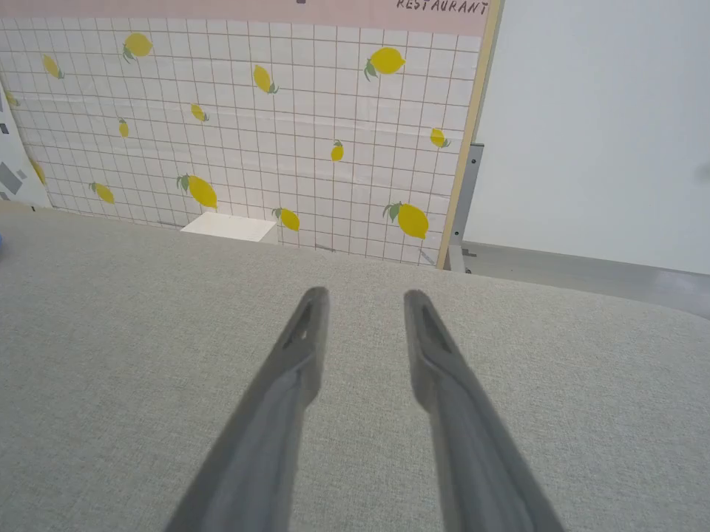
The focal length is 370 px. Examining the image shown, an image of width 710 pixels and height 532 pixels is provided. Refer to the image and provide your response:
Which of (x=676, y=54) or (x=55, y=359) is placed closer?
(x=55, y=359)

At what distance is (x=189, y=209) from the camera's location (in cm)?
106.2

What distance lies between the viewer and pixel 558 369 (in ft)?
1.040

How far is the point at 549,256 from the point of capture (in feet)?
3.619

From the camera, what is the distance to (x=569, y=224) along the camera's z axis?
1039 mm

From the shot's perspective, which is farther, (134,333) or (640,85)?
(640,85)

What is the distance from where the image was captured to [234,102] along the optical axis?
0.869 meters

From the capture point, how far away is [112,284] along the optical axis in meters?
0.376

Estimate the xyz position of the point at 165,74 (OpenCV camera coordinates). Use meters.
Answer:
(-0.458, -0.465, 0.868)

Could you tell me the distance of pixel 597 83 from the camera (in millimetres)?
852

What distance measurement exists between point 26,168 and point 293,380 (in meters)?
1.483

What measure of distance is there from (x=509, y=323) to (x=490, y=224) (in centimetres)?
78.5

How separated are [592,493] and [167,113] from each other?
3.532 ft

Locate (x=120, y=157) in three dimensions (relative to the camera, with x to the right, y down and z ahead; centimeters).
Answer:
(-66.2, -30.9, 101.5)

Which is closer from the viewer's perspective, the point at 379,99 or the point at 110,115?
the point at 379,99

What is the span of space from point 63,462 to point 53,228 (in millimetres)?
393

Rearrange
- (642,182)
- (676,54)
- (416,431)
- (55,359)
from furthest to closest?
(642,182) > (676,54) > (55,359) > (416,431)

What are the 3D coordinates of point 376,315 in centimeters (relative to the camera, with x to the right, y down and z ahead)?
(2.2, 4.8, 36.0)

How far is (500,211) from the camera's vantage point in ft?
3.486

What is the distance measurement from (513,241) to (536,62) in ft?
1.586

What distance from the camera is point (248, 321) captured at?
339 millimetres

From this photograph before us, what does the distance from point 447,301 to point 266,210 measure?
0.731 metres

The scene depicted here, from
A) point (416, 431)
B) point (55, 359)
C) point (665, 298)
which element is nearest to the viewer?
point (416, 431)
